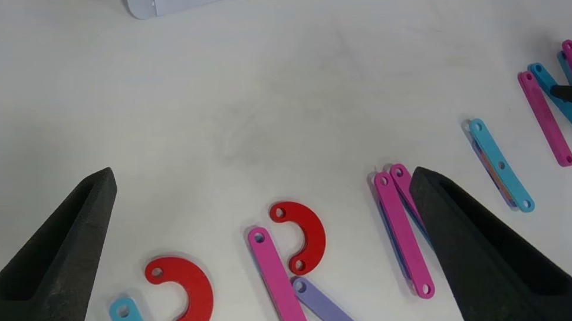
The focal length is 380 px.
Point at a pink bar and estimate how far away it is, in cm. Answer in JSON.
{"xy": [562, 152], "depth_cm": 45.4}
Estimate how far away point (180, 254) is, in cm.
32.6
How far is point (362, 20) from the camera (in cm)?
43.2
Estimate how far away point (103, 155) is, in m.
0.328
